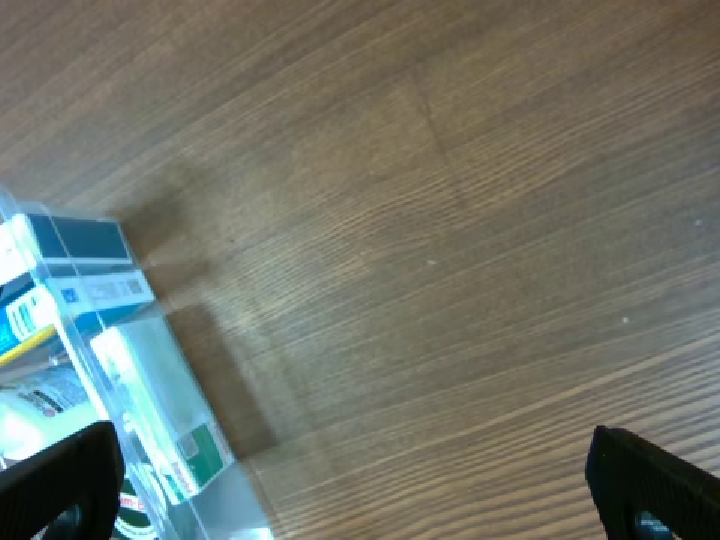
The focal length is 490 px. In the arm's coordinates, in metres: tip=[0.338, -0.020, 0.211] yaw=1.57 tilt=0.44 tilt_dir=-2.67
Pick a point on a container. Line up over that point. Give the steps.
Container: pixel (120, 350)
Where the gripper would land: (442, 308)
Offset right in the image ≈ -0.198 m
Offset up in the image ≈ -0.026 m
Image right, in the arm's axes = (cos(yaw), sin(yaw)) = (cos(1.57), sin(1.57)) = (0.001, 1.000)
Image up, in the arm's axes = (-sin(yaw), cos(yaw)) = (-1.000, 0.001)
Move = offset right × image right + offset up × image up = -0.198 × (0.001, 1.000) + (-0.026) × (-1.000, 0.001) = (0.026, -0.198) m
Goal = tip + move = (0.338, -0.020) + (0.026, -0.198) = (0.364, -0.218) m
Length of the move = √(0.026² + (-0.198)²) = 0.200 m
Lined up before moving (within 0.02 m)? 0.200 ≥ 0.02, so no
